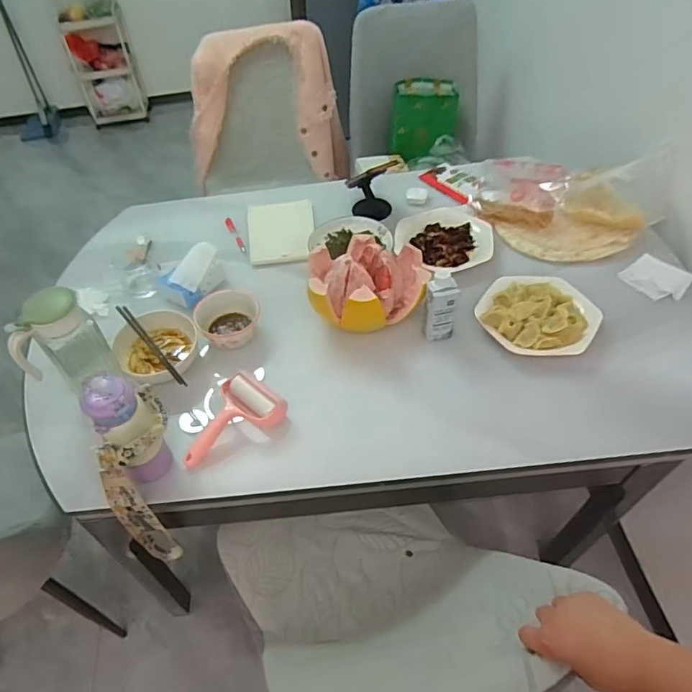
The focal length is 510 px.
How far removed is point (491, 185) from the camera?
1.210 meters

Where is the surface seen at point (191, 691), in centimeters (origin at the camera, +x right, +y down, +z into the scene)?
(-38.3, 86.2, 114.3)

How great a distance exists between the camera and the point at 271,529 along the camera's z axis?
100.4 centimetres

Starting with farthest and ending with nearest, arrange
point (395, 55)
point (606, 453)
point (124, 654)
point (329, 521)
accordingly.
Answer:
point (395, 55) > point (124, 654) > point (329, 521) > point (606, 453)

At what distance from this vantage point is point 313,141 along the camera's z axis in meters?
1.652

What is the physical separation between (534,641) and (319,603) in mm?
482

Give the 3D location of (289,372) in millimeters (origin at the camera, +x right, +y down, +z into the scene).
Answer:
(-111, 53, 964)

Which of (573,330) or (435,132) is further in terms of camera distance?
(435,132)

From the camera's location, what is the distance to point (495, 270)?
42.39 inches

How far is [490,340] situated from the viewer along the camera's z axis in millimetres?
949

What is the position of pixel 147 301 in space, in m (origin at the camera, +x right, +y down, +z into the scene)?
(-0.422, -0.093, 1.048)

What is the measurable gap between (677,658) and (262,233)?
3.356 feet

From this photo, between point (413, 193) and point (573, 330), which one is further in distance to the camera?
point (413, 193)

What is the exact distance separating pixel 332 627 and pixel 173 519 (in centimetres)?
35.2

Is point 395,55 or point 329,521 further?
point 395,55

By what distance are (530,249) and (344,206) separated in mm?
417

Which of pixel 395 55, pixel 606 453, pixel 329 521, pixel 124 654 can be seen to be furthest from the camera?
pixel 395 55

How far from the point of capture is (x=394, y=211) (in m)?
1.226

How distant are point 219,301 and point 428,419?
17.95 inches

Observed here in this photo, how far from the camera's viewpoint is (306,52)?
157.5 centimetres

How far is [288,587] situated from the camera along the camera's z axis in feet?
3.016

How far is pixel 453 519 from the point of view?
1.521 m

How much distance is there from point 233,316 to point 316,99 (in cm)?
92.6
